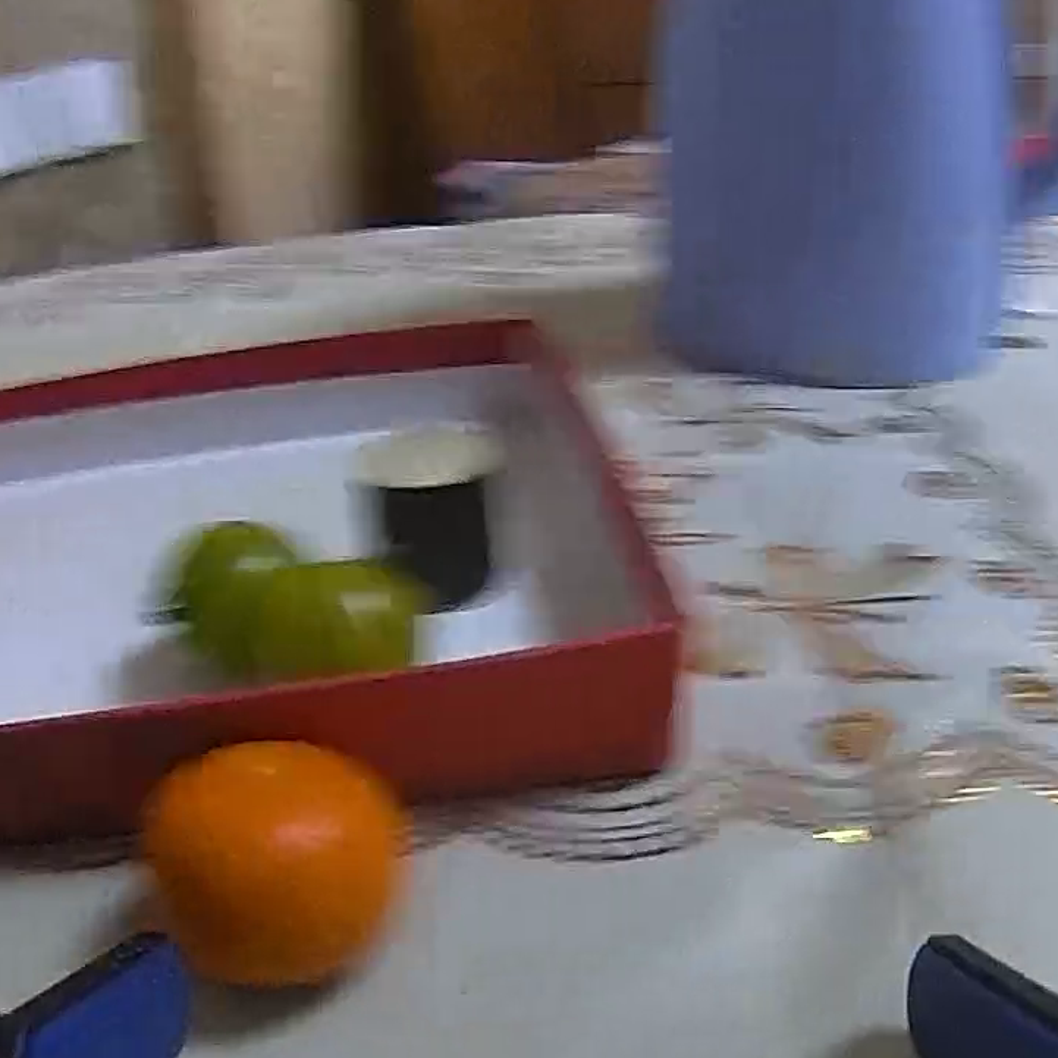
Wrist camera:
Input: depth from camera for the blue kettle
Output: 356 millimetres.
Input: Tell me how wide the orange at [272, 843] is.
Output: 39 millimetres.
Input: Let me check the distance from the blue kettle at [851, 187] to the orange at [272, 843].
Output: 322 millimetres.
